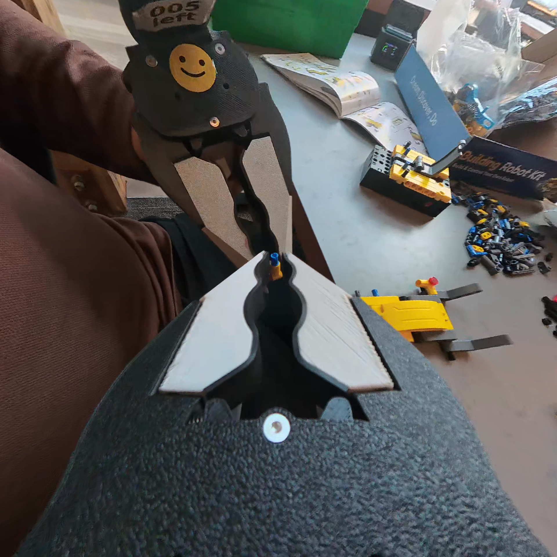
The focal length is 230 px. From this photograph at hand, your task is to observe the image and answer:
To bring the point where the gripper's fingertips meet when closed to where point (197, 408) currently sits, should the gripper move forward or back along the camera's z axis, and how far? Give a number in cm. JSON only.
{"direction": "back", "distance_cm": 9.3}

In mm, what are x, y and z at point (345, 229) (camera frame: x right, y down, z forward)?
(70, -51, 246)

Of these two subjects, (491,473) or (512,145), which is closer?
(491,473)

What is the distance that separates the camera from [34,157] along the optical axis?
11.78 inches

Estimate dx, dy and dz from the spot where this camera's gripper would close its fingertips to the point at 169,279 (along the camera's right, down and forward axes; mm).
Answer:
(-115, 15, 94)

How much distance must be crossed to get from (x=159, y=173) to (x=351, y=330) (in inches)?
5.39

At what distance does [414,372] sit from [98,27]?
8.963 feet

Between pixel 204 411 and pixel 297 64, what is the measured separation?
523 mm

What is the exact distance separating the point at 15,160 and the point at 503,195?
57.6 centimetres

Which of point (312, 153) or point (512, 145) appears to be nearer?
point (312, 153)

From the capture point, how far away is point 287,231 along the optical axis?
6.44 inches

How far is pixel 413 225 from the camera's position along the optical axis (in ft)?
0.911

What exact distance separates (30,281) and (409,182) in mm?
332

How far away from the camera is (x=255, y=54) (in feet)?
1.325

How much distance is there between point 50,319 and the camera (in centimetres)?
12.8

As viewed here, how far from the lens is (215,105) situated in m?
0.141

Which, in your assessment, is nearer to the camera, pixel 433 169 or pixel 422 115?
pixel 433 169

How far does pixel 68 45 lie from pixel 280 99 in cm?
24.5

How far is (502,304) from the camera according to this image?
248 mm

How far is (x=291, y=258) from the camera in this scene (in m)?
0.126

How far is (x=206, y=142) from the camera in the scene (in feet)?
0.504

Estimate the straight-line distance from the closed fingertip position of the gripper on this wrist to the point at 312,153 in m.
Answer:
0.215

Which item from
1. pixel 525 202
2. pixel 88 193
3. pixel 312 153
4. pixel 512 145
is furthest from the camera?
pixel 88 193

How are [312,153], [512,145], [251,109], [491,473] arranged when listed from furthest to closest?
1. [512,145]
2. [312,153]
3. [251,109]
4. [491,473]

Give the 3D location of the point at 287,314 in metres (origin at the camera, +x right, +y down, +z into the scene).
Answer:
(0.010, 0.041, 0.264)

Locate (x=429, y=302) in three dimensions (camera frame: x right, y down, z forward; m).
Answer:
(0.128, 0.020, 0.199)

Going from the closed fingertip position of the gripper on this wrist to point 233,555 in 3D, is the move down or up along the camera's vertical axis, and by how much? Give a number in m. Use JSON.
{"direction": "down", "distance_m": 0.057}
